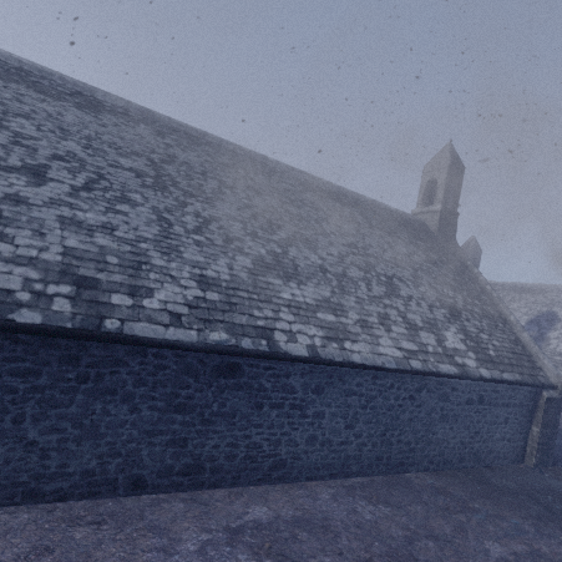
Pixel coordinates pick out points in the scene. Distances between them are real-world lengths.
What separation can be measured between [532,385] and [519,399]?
68cm

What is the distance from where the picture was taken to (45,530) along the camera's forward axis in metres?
6.05

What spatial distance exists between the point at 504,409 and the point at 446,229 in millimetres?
9081

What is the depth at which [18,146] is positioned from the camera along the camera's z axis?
9359 mm

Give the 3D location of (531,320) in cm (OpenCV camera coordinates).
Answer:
(1736, 278, 2590)

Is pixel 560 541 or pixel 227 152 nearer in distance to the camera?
pixel 560 541

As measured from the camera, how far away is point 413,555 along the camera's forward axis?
6625 mm

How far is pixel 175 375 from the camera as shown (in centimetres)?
756

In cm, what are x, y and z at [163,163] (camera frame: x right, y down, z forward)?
(-319, -322, 1165)

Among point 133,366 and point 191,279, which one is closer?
point 133,366

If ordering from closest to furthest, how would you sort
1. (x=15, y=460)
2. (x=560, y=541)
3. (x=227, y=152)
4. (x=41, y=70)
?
(x=15, y=460) → (x=560, y=541) → (x=41, y=70) → (x=227, y=152)

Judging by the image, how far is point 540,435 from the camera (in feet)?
41.7

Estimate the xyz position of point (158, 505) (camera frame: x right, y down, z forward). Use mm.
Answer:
(-2133, 3993, 7120)

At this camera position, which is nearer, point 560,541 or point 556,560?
point 556,560

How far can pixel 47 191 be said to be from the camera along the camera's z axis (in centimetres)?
867

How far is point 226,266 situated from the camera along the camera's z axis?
9534mm

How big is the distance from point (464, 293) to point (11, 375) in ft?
46.8

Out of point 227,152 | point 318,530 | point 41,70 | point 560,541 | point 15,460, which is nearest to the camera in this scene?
point 15,460

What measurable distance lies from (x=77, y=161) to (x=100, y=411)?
5992mm

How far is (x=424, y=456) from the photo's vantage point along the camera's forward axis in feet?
35.0

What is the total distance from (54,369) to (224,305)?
3.20 meters

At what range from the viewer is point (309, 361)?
8648mm

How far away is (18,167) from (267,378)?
6.67m
